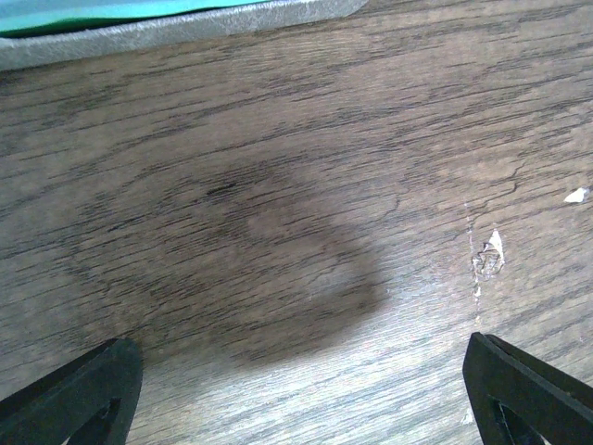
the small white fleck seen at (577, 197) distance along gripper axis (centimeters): 5.1
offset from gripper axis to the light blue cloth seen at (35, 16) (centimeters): 5.3 to the left and 7.9 up
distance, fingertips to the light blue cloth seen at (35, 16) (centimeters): 9.6
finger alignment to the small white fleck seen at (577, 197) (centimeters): 10.0 to the right and 2.6 up
